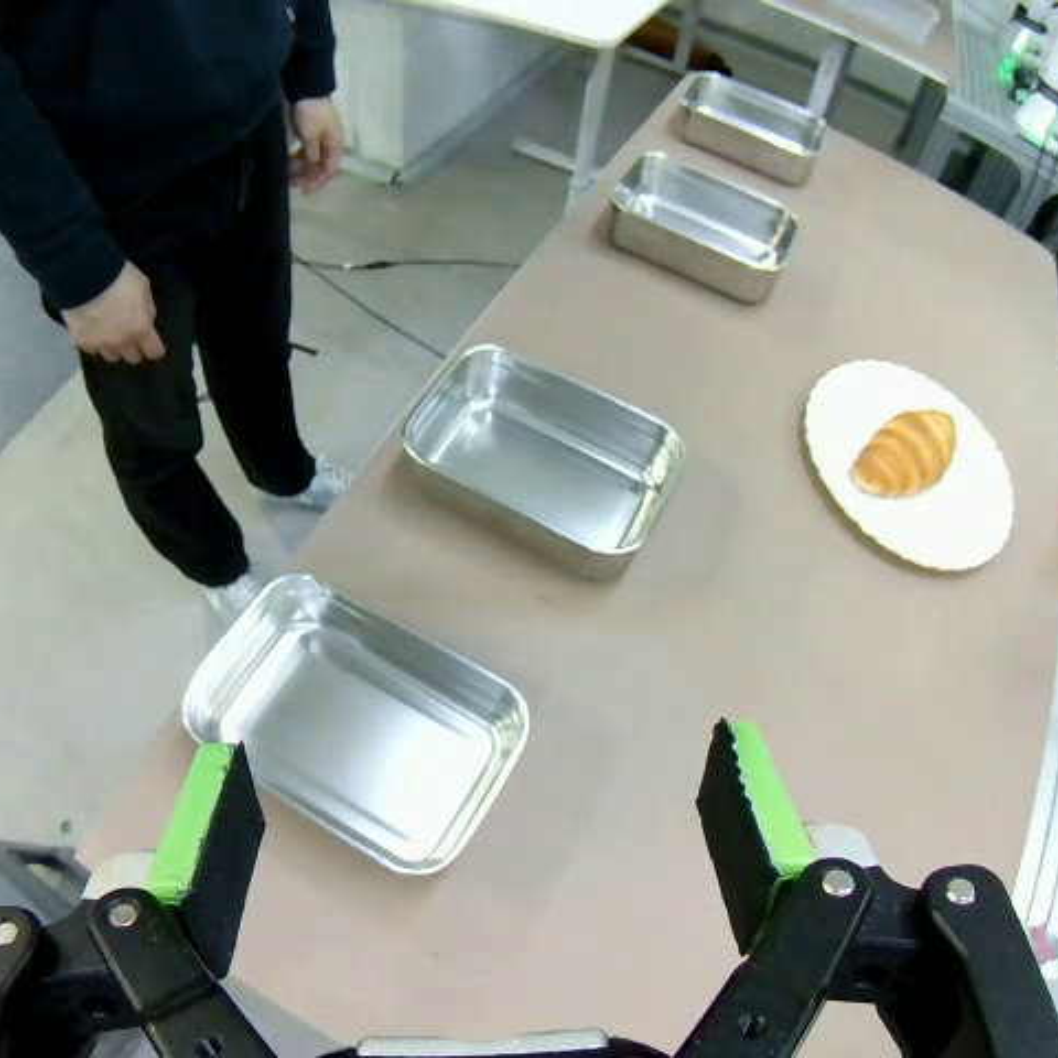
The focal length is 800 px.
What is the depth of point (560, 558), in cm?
55.2
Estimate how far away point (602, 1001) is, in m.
0.417
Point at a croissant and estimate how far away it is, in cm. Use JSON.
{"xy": [909, 452], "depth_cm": 58.2}
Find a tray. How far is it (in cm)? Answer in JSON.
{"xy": [380, 732], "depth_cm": 50.0}
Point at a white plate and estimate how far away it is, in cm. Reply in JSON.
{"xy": [953, 527], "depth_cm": 57.9}
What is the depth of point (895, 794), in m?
0.479
